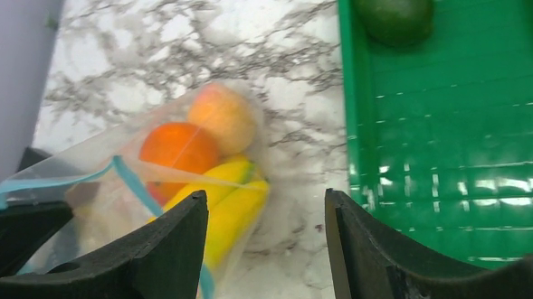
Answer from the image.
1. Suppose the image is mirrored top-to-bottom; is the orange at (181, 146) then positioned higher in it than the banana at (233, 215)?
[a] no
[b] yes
[a] no
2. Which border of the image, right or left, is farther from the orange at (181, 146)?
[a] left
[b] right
[b] right
